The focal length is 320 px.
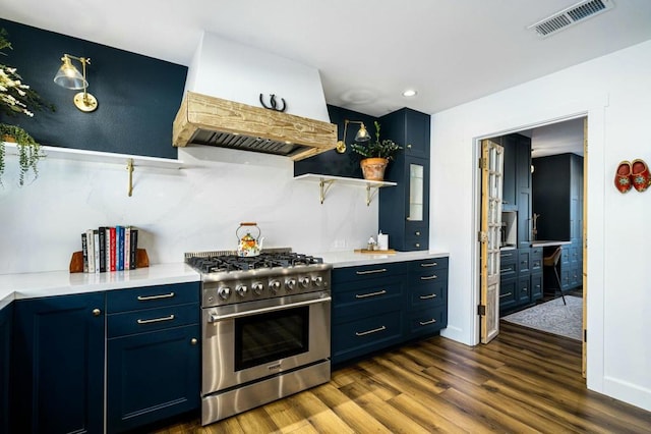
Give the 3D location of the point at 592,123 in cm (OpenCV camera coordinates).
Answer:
(206, -72, 245)

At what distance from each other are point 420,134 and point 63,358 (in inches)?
141

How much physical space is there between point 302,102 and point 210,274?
1.45m

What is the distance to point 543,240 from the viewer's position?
614cm

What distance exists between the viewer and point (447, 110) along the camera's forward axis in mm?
3557

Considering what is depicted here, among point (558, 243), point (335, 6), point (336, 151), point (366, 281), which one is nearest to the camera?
point (335, 6)

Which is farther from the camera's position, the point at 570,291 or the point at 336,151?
the point at 570,291

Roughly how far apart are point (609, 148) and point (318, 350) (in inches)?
105

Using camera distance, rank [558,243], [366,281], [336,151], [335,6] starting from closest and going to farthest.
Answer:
[335,6]
[366,281]
[336,151]
[558,243]

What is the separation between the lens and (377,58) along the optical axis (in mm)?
2469

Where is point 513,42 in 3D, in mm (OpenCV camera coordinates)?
(1310, -1218, 2221)

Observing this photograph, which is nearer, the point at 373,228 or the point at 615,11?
the point at 615,11

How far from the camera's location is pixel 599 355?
7.83ft

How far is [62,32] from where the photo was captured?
2.15 metres

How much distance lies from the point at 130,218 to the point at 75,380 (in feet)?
3.64

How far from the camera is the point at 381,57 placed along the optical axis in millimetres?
2455

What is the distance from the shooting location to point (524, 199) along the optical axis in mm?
4922

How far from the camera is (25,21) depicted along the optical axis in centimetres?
205

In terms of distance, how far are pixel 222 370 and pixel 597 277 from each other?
9.21 ft

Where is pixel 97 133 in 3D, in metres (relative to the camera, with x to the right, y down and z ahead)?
(-1.64, -0.59, 2.28)

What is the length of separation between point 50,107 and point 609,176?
3.99 metres

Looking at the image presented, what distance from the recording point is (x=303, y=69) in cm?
254

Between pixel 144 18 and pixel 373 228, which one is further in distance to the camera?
pixel 373 228
